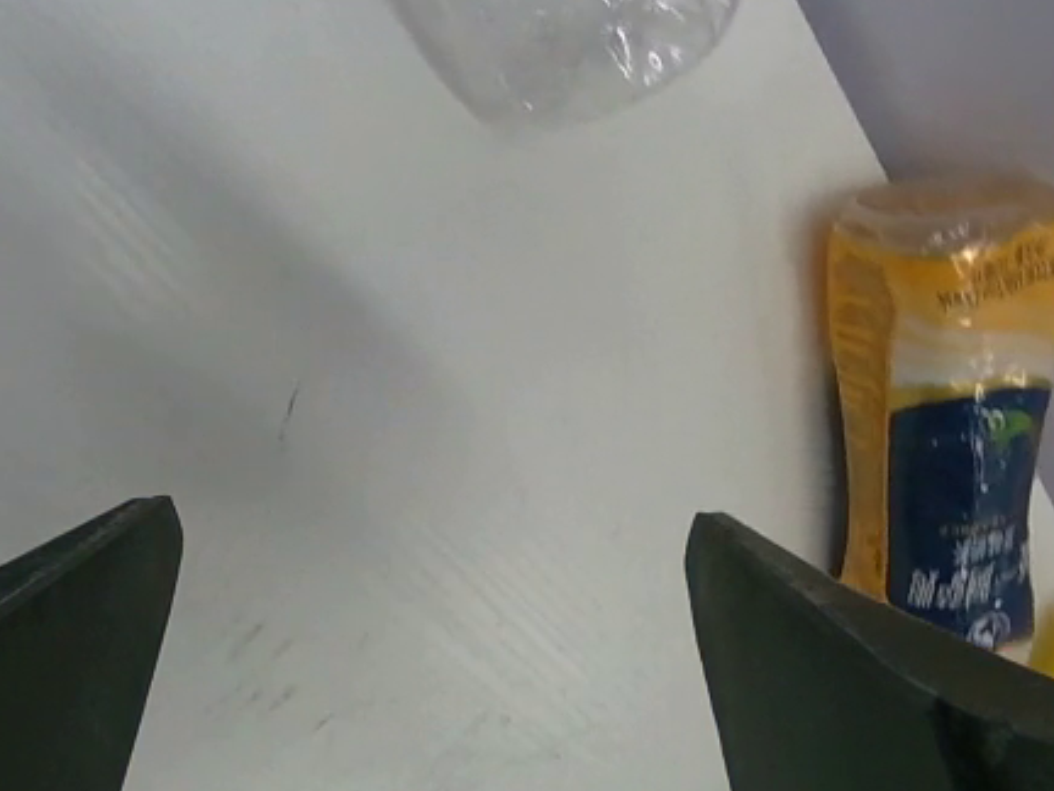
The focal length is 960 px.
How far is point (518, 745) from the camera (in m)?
0.303
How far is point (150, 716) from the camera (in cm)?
24.5
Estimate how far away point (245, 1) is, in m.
0.216
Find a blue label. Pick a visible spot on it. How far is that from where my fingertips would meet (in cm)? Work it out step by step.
Where the fingertips would meet: at (428, 529), depth ≈ 14.9 cm
Blue label: at (962, 455), depth ≈ 27.9 cm
Forward = object depth - fingertip depth = 27.9 - 14.9 = 13.0 cm
Right of the fingertips ≈ 15.2 cm
Down from the fingertips ≈ -0.6 cm
Total distance = √(forward² + right² + down²) = √(13.0² + 15.2² + (-0.6)²) = 20.0 cm
